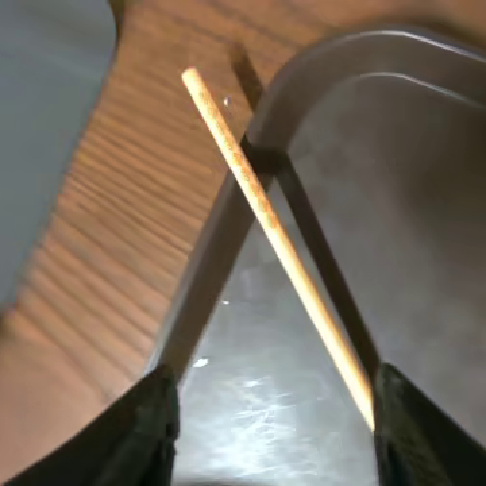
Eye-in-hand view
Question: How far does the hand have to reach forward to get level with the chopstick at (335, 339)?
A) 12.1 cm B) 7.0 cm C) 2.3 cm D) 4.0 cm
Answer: B

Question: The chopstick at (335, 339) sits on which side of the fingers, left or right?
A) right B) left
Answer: A

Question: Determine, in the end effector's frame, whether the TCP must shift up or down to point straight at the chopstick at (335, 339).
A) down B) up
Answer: A

